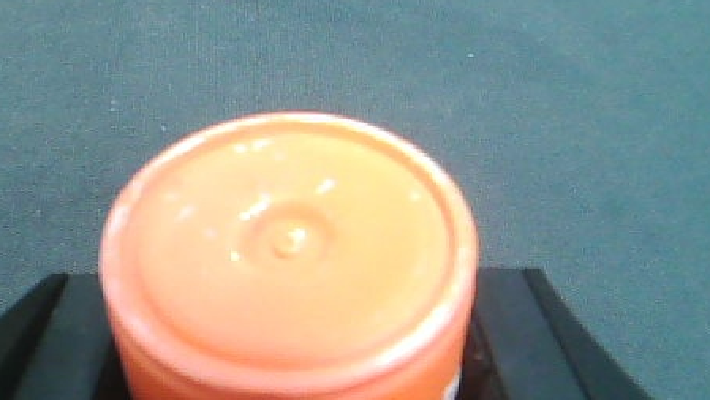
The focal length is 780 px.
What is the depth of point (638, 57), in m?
0.527
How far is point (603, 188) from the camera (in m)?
0.456
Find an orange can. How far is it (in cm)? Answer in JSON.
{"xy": [291, 253], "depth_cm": 8.7}
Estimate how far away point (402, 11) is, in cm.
55.1
